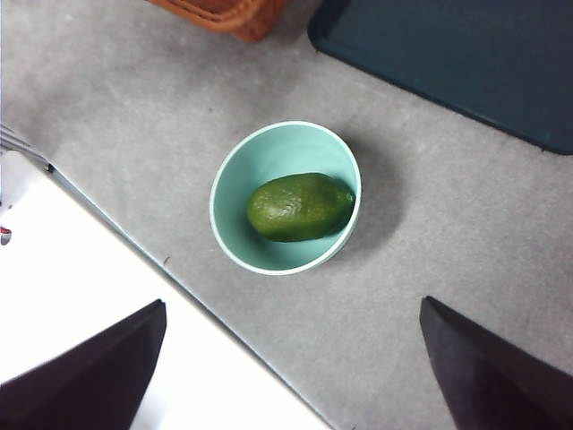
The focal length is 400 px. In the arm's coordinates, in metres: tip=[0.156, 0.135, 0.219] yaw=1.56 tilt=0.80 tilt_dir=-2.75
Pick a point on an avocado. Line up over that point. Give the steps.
Avocado: pixel (298, 207)
Where the gripper would land: (395, 342)
Offset right in the picture ~ -0.053 m
Offset up in the picture ~ 0.091 m
Picture right, in the arm's axes = (cos(yaw), sin(yaw)) = (cos(1.56), sin(1.56)) = (0.011, 1.000)
Picture up, in the arm's axes = (-sin(yaw), cos(yaw)) = (-1.000, 0.011)
Move = offset right * picture right + offset up * picture up = -0.053 * (0.011, 1.000) + 0.091 * (-1.000, 0.011) = (-0.092, -0.052) m
Goal = tip + move = (0.156, 0.135) + (-0.092, -0.052) = (0.064, 0.083) m
Distance to move = sqrt((-0.092)**2 + (-0.052)**2) = 0.106 m
Lined up already (within 0.02 m)? 0.106 >= 0.02, so no
